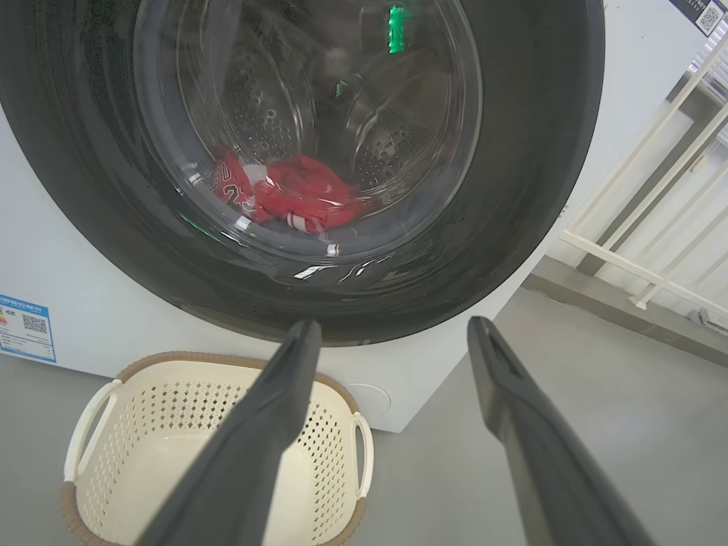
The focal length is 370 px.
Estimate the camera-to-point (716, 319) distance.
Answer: 1.811 metres
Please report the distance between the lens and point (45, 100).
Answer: 0.314 metres
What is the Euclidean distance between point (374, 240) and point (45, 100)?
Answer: 0.307 metres
